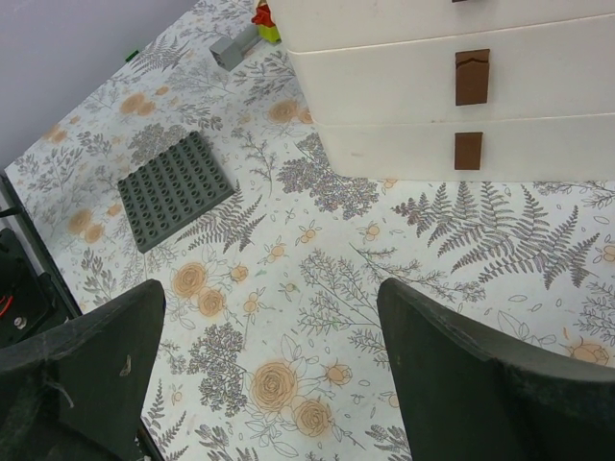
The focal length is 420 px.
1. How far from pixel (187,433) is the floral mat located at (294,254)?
18.3 centimeters
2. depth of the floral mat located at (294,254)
40.2 centimeters
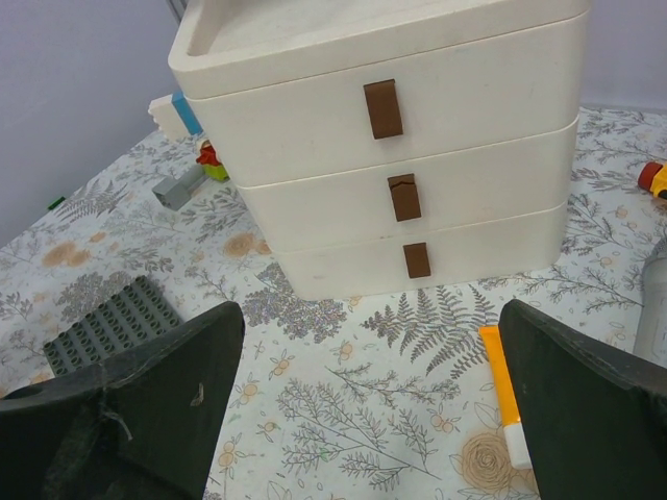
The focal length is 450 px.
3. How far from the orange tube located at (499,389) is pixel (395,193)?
17.1 centimeters
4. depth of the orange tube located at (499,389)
33.6 centimeters
